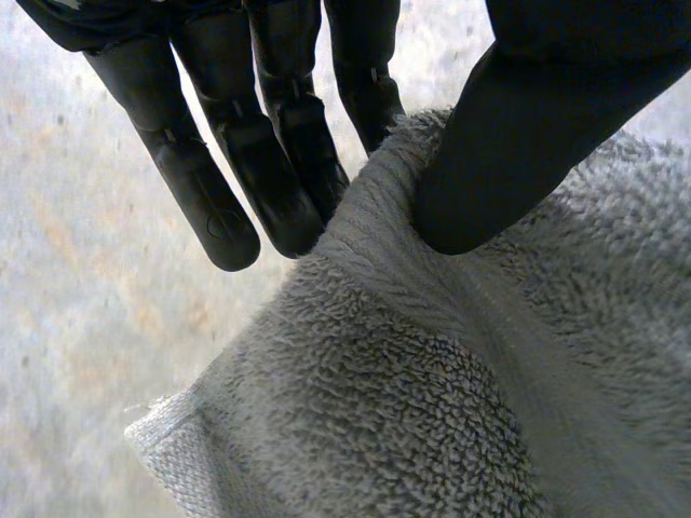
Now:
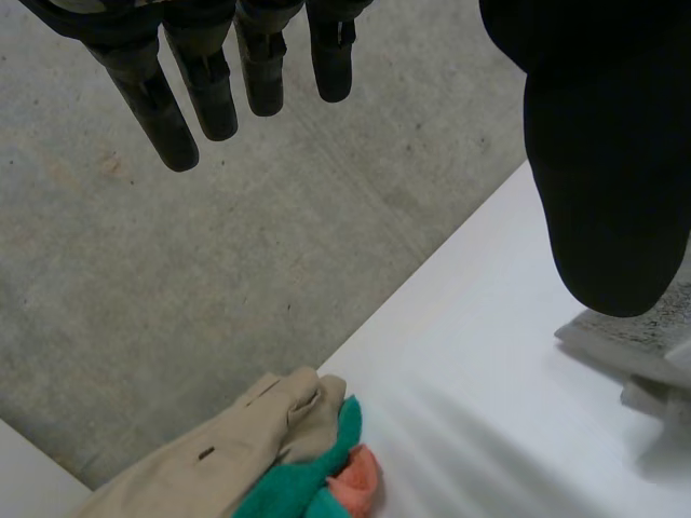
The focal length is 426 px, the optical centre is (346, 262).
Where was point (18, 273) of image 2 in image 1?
[75, 419]
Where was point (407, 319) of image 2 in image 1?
out of view
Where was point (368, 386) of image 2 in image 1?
out of view
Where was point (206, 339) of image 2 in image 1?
out of view
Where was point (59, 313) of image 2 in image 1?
[102, 473]
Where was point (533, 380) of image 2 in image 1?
out of view
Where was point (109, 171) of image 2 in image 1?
[194, 321]
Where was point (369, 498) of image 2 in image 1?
out of view
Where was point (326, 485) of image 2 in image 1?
out of view
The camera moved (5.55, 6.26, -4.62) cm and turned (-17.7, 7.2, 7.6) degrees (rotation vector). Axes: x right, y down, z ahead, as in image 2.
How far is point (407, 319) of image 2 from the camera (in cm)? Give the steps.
Same point in image 1: out of view, so can't triangulate
Depth ≈ 55.6 cm
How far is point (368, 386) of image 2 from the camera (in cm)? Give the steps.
Same point in image 1: out of view, so can't triangulate
Depth ≈ 48.2 cm
